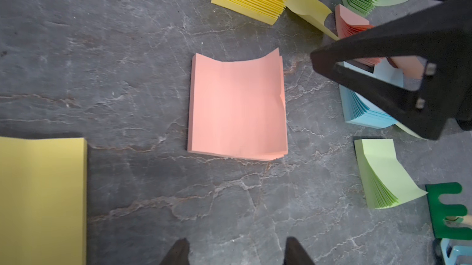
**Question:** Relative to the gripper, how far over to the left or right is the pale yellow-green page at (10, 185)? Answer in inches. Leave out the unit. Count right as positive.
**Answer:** -4

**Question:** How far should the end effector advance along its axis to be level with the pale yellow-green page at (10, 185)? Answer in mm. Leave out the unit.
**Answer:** 15

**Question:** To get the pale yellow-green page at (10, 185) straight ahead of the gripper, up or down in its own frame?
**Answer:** up

